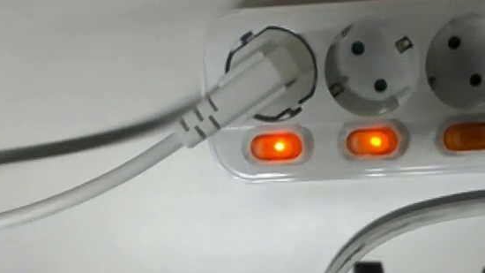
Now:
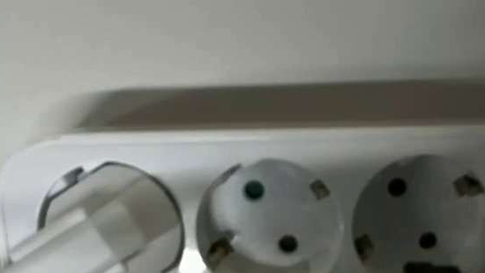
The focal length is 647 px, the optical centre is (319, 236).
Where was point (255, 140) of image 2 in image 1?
[362, 6]
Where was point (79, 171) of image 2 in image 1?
[250, 34]
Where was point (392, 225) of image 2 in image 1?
[451, 70]
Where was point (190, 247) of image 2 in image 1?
[321, 82]
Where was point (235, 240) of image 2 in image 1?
[345, 83]
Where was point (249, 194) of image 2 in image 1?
[354, 51]
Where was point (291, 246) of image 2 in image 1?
[382, 87]
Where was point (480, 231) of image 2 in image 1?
out of view
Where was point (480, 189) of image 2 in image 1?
out of view
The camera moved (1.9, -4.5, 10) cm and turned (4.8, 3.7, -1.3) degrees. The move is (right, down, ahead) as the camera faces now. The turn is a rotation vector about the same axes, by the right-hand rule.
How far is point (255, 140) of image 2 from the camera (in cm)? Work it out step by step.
Match in image 1: (362, 6)
Lens distortion: small
Corrected for the turn = (362, 6) rotated by (-4.8, -3.7, 1.3) degrees = (324, 66)
Parallax in y = 66 - 140 = -74 px
Pixels from centre = 66 - 236 = -170 px
Depth = (focal length * move down - pixels from centre * move ahead) / parallax = (647 * (-4.5) - (-170) * 10) / (-74) = (-2911.5 - (-1700)) / (-74) = -1211.5 / (-74) = 16.4 cm
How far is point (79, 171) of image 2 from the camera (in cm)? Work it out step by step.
Match in image 1: (250, 34)
Lens distortion: small
Corrected for the turn = (250, 34) rotated by (-4.8, -3.7, 1.3) degrees = (213, 89)
Parallax in x = 213 - 79 = 134 px
Pixels from centre = 213 - 319 = -106 px
Depth = (focal length * move right - pixels from centre * move ahead) / parallax = (647 * 1.9 - (-106) * 10) / 134 = (1229.3 - (-1060)) / 134 = 2289.3 / 134 = 17.1 cm
